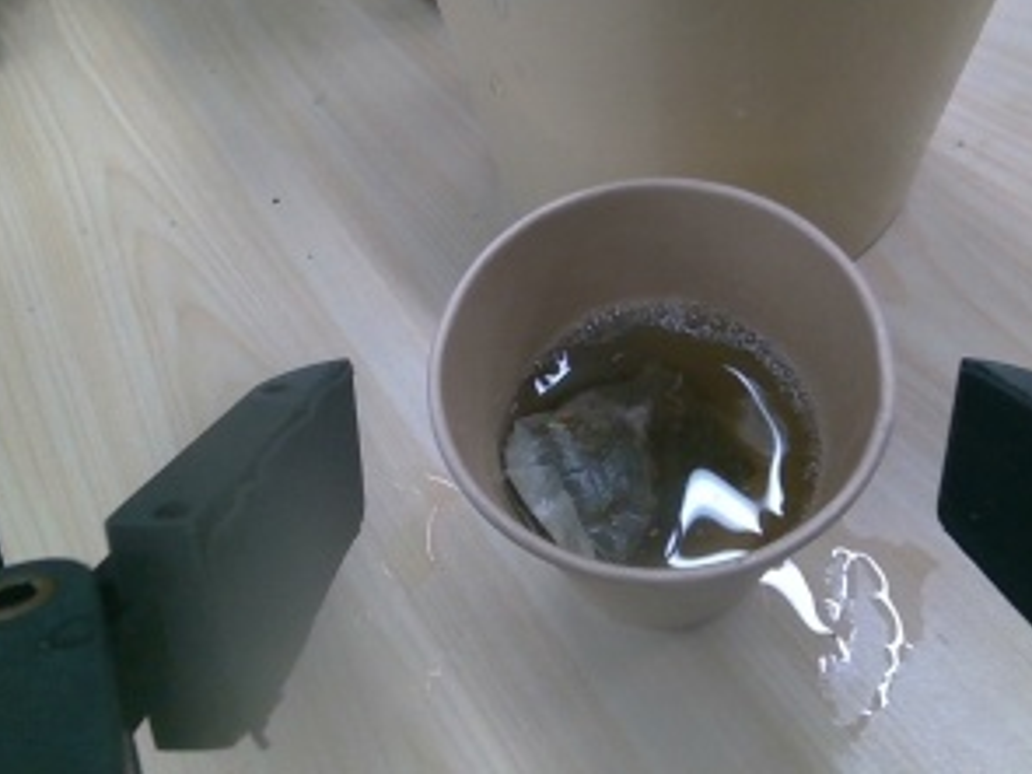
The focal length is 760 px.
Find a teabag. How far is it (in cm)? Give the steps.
Location: (575, 453)
Edges: (505, 446), (654, 469)
Apparent span = sqrt((654 - 505)^2 + (469 - 446)^2) = 151 px
Physical span ≈ 2.9 cm
Depth = focal length * physical span / apparent span = 760 * 2.9 / 151 = 14.6 cm
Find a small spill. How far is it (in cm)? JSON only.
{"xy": [855, 618], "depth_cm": 17.4}
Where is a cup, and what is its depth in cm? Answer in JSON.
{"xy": [638, 239], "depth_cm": 14.9}
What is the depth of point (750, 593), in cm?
18.0
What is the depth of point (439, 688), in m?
0.18
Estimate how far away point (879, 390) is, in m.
0.11
